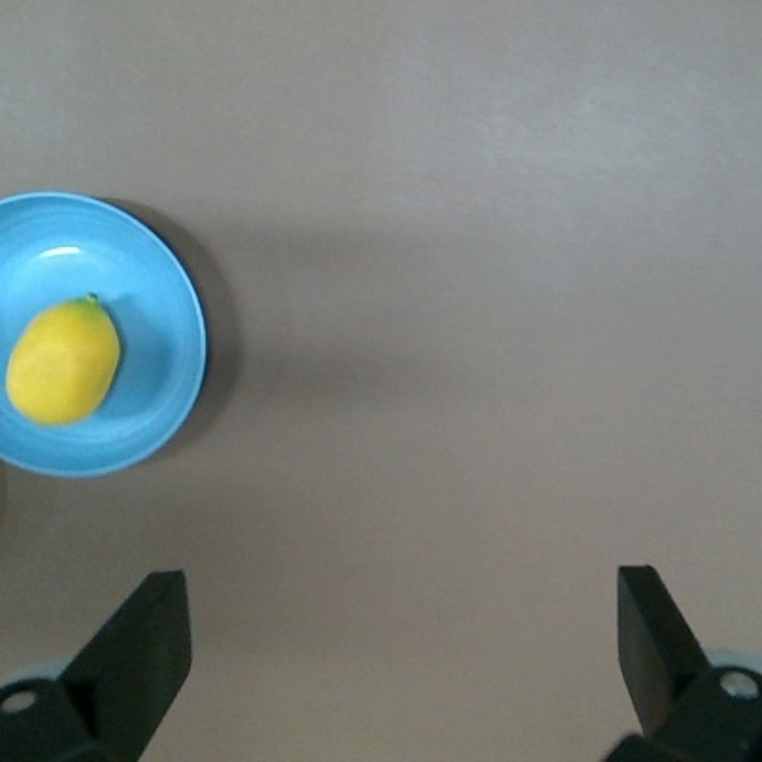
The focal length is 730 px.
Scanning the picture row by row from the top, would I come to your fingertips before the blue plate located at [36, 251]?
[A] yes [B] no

B

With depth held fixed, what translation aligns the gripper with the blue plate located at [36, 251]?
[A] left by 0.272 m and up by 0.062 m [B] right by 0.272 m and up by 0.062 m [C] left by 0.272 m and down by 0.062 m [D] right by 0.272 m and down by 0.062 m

A

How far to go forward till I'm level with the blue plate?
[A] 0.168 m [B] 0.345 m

B

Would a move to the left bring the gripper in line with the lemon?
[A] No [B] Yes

B

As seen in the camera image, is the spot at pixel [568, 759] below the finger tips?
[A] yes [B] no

A

